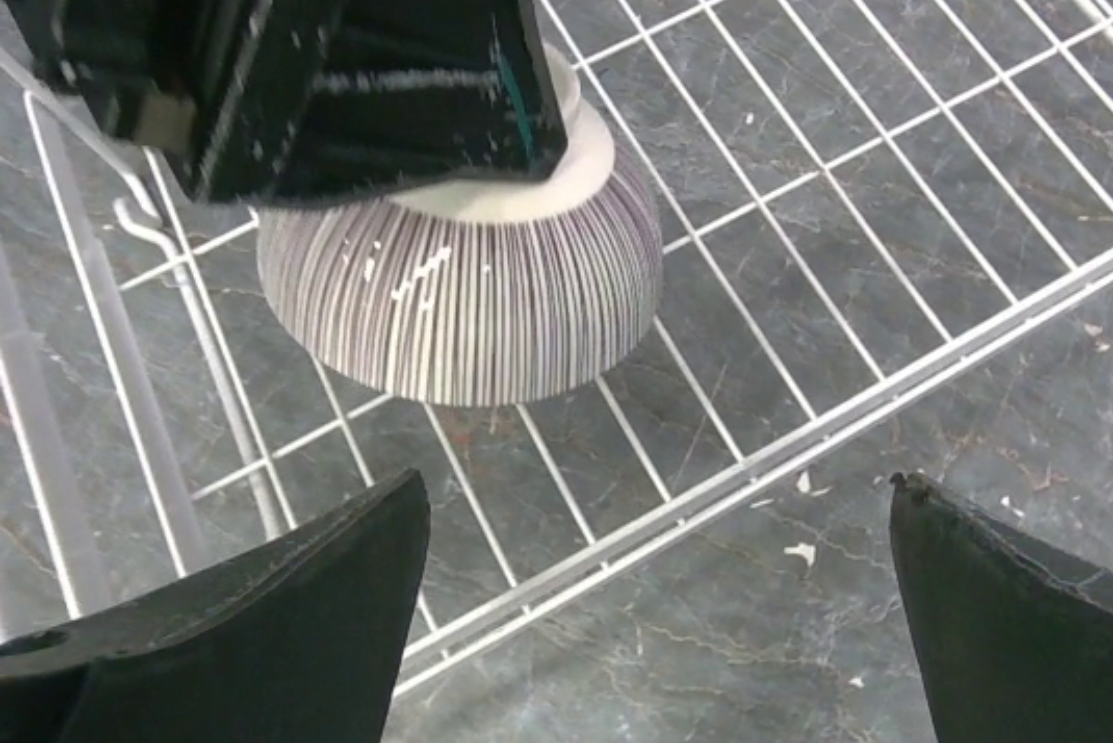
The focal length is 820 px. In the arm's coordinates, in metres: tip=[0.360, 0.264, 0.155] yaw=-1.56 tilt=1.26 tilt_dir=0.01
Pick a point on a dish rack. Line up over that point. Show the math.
Dish rack: at (140, 246)
Where the gripper would land: (660, 603)
Error right in the image ≈ -0.213 m
Error up in the image ≈ 0.143 m
Image right, in the arm's axes = (cos(yaw), sin(yaw)) = (cos(-1.56), sin(-1.56)) = (0.011, -1.000)
Image up, in the arm's axes = (-sin(yaw), cos(yaw)) = (1.000, 0.011)
Move = error right · image right + error up · image up = -0.213 · (0.011, -1.000) + 0.143 · (1.000, 0.011) = (0.141, 0.215) m
Target = tip + move = (0.360, 0.264) + (0.141, 0.215) = (0.501, 0.479) m
Length of the move = √(0.141² + 0.215²) = 0.257 m
Lined up before moving (within 0.02 m)? 0.257 ≥ 0.02, so no
